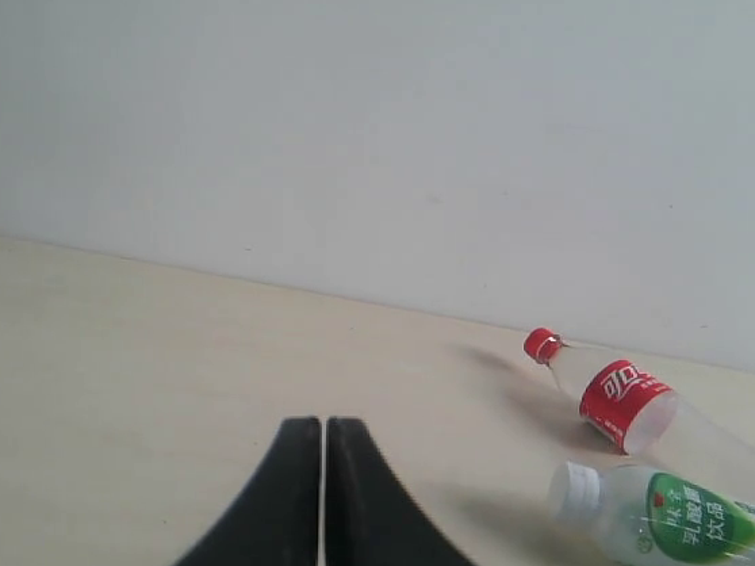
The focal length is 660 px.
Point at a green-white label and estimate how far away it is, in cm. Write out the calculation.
Location: (700, 527)
Opposite edges: (685, 561), (711, 492)
Span in the image = √((711 - 685)² + (561 - 492)²) = 74 px
Real span ≈ 4.4 cm
Distance from the camera = focal length · real span / span in the image = 660 · 4.4 / 74 = 39.2 cm
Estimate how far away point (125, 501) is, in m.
0.391
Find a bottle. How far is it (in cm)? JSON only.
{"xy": [652, 520], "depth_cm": 38.0}
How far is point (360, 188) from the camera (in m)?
0.654
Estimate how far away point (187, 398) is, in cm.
49.3
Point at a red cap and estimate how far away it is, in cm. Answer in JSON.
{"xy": [544, 344], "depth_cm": 61.5}
